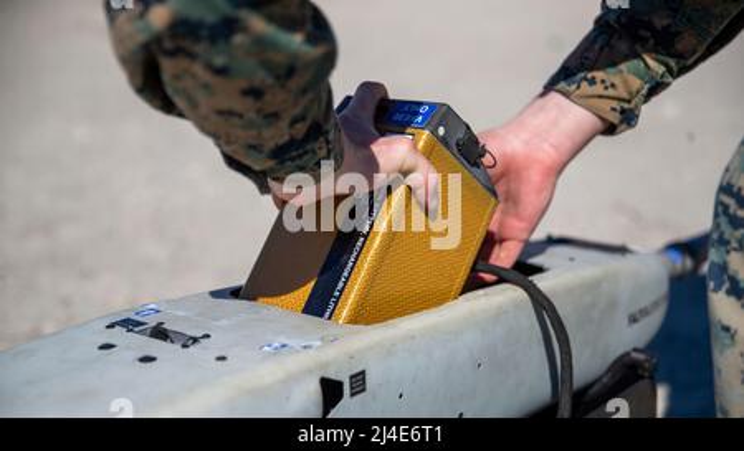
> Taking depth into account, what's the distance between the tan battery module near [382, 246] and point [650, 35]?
I get 35.4 cm.
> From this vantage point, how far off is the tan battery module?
Its depth is about 105.5 cm.
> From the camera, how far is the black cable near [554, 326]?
111.3 cm or so.
